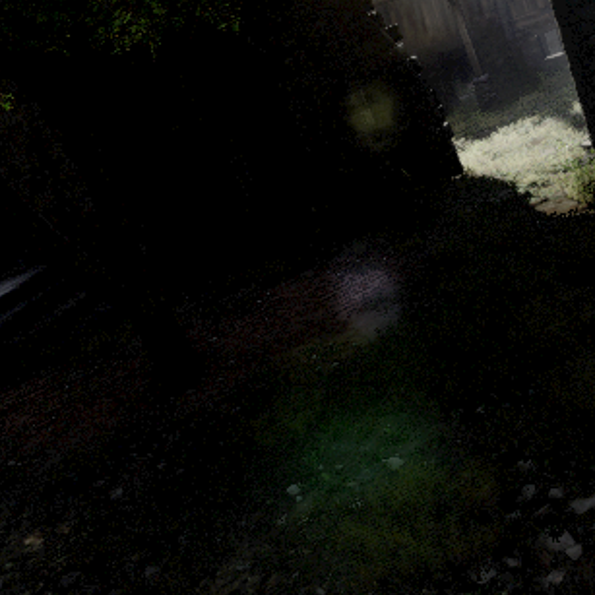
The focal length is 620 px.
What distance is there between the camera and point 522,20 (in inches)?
797

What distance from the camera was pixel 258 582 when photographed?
4387 mm

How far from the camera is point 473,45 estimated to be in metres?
20.1

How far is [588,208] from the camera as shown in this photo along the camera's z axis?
818cm

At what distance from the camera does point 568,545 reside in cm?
358

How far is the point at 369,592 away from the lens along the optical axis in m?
3.78

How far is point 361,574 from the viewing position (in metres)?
3.82

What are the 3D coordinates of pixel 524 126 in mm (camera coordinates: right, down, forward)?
(6462, -4852, 16452)

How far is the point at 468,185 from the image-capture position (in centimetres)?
1205

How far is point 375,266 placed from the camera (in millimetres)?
9144
